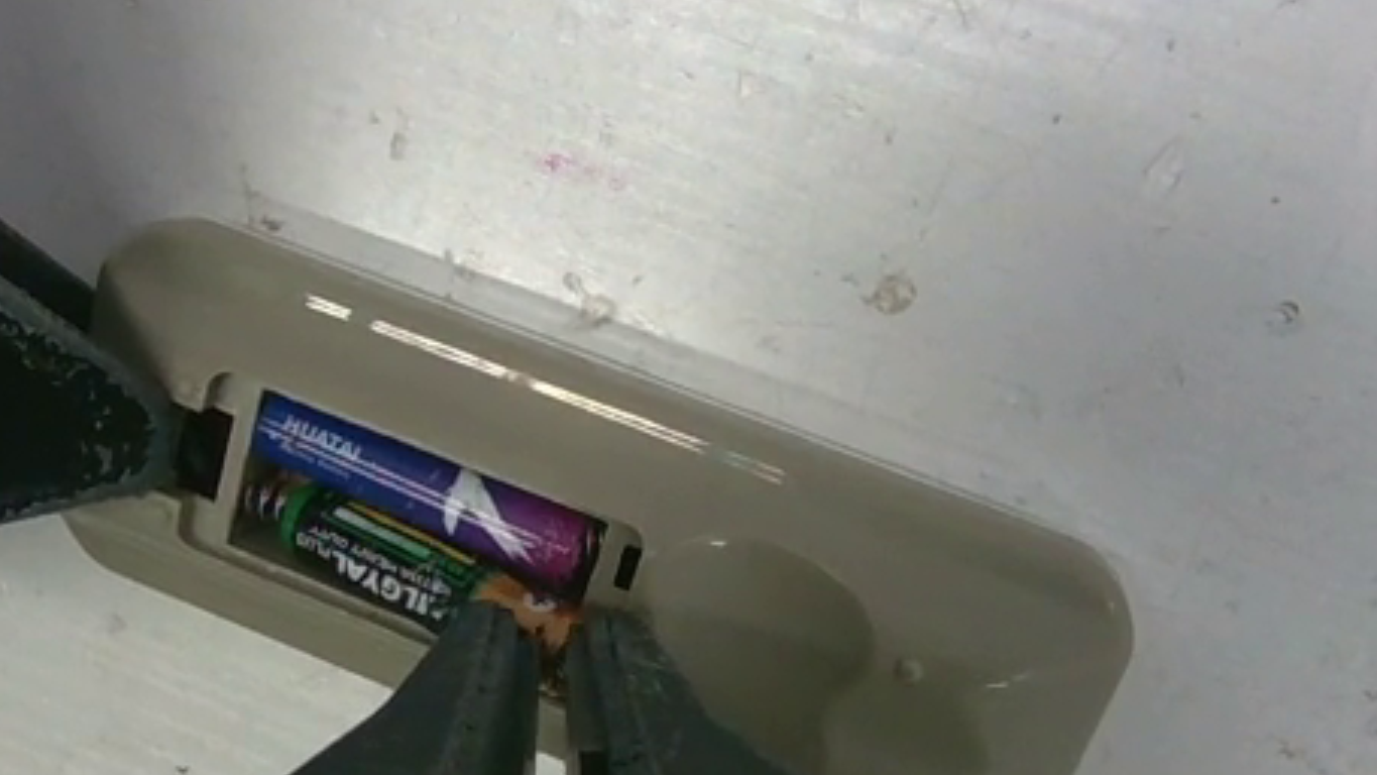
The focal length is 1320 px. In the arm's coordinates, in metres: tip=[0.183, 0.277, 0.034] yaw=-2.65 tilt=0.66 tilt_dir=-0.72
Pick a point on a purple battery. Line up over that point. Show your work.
Purple battery: at (464, 507)
Spot straight below the gripper: (558, 615)
Offset right in the image ≈ -0.012 m
Offset up in the image ≈ 0.011 m
Image right, in the arm's axes = (cos(yaw), sin(yaw)) = (cos(-2.65), sin(-2.65)) = (-0.882, -0.472)
Image up, in the arm's axes = (-sin(yaw), cos(yaw)) = (0.472, -0.882)
Move = offset right * image right + offset up * image up = -0.012 * (-0.882, -0.472) + 0.011 * (0.472, -0.882) = (0.016, -0.004) m
Target = tip + move = (0.183, 0.277) + (0.016, -0.004) = (0.199, 0.273) m
Length of the move = sqrt(0.016^2 + (-0.004)^2) = 0.016 m
Already lined up (within 0.02 m)? 0.016 < 0.02, so yes
